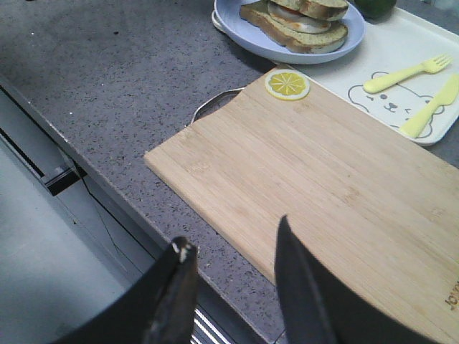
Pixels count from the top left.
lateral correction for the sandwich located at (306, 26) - 10.3 cm to the right.
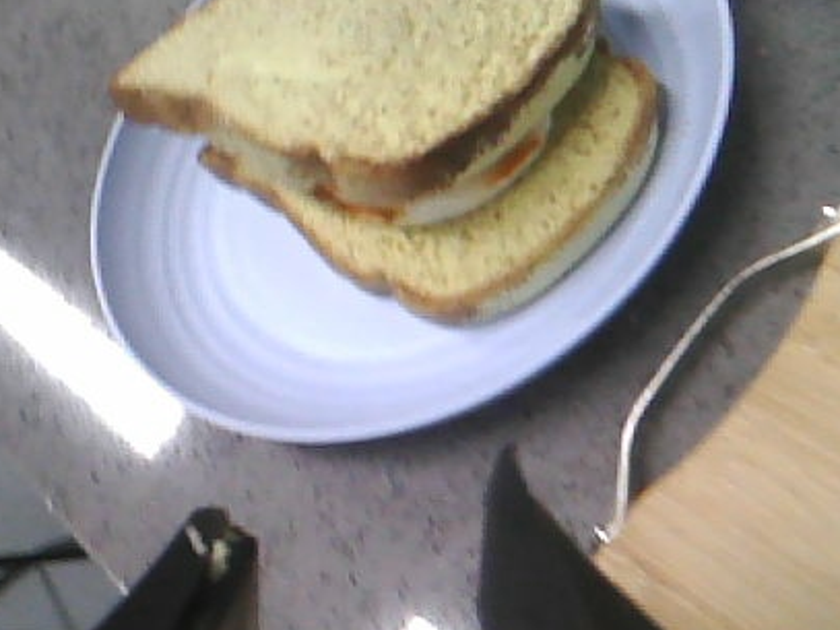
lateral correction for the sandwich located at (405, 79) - 1.3 cm to the right.
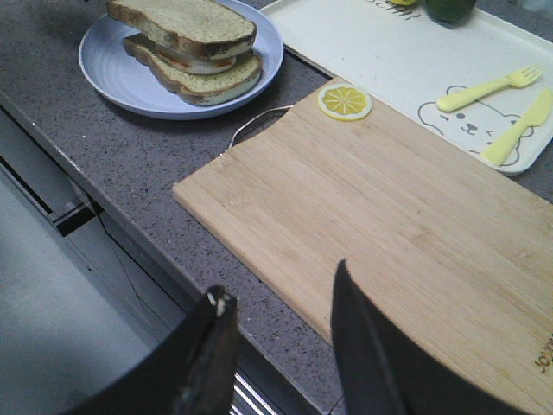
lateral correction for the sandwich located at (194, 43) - 8.4 cm to the left.
